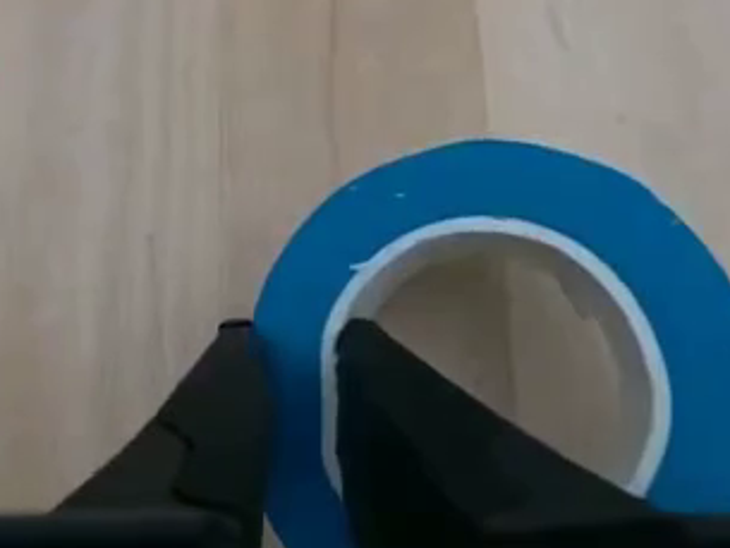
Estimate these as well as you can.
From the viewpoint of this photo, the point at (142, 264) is 11 cm away.
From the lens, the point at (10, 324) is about 11 cm away.
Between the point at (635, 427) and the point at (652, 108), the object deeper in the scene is the point at (652, 108).
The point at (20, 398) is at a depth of 11 cm.
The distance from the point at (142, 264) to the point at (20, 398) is 3 cm.
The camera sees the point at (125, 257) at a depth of 11 cm.
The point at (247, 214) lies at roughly 12 cm from the camera.
